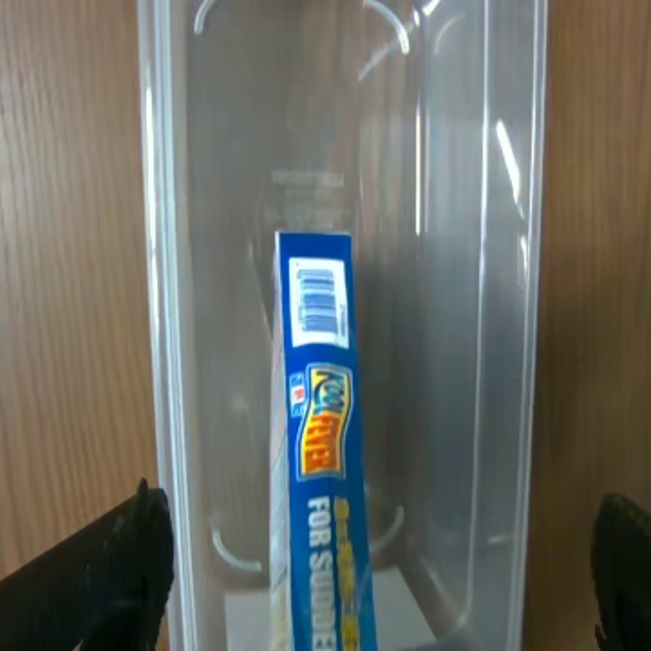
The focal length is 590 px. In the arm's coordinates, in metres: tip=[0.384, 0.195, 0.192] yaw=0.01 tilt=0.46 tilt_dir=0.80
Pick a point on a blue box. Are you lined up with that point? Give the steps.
Blue box: at (320, 557)
Going straight down, the gripper lands at: (294, 419)
Offset right in the picture ≈ 0.004 m
Offset up in the picture ≈ -0.033 m
Picture right, in the arm's axes = (cos(yaw), sin(yaw)) = (cos(0.01), sin(0.01)) = (1.000, 0.010)
Picture up, in the arm's axes = (-sin(yaw), cos(yaw)) = (-0.010, 1.000)
Move = offset right · picture right + offset up · picture up = 0.004 · (1.000, 0.010) + (-0.033) · (-0.010, 1.000) = (0.004, -0.033) m
Goal = tip + move = (0.384, 0.195) + (0.004, -0.033) = (0.388, 0.162) m
Distance to move = √(0.004² + (-0.033)²) = 0.033 m
Lined up (within 0.02 m)? 0.033 ≥ 0.02, so no
